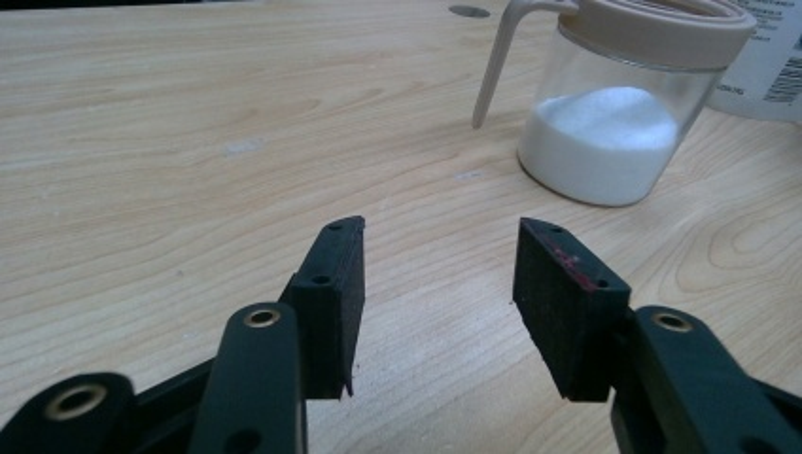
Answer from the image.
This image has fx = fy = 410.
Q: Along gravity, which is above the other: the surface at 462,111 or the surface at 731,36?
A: the surface at 731,36
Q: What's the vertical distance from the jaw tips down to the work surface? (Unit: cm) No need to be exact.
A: 5 cm
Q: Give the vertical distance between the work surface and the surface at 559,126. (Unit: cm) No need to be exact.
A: 3 cm
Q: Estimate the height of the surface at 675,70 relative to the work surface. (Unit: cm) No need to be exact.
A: 7 cm
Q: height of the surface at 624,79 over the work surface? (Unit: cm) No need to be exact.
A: 7 cm
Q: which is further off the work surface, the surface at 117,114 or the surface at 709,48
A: the surface at 709,48
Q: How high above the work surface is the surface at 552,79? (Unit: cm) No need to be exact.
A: 5 cm
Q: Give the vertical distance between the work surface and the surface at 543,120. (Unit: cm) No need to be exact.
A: 3 cm
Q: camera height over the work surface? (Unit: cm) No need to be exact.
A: 13 cm
